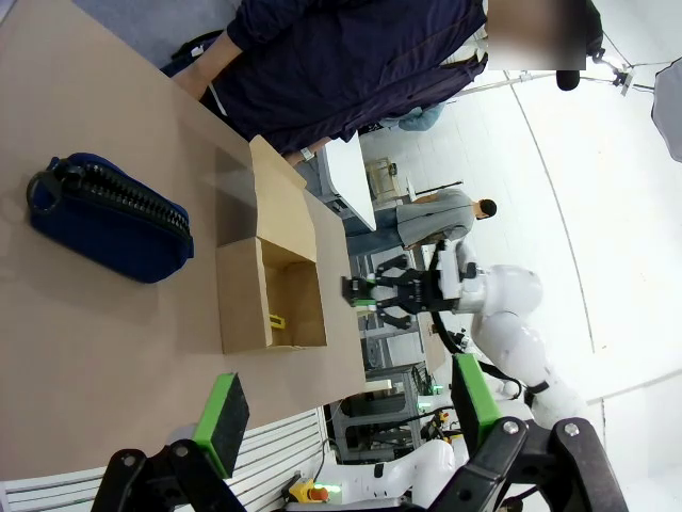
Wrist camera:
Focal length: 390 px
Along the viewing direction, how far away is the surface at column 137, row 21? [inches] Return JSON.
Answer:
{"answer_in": 58.6}
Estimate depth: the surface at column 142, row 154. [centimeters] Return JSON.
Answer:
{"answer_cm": 50.3}
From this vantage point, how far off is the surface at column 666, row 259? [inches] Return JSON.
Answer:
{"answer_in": 127.2}
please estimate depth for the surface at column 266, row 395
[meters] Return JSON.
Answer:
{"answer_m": 0.688}
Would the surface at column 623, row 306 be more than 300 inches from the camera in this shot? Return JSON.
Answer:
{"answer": false}
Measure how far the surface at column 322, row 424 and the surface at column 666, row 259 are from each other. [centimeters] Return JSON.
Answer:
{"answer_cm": 427.3}
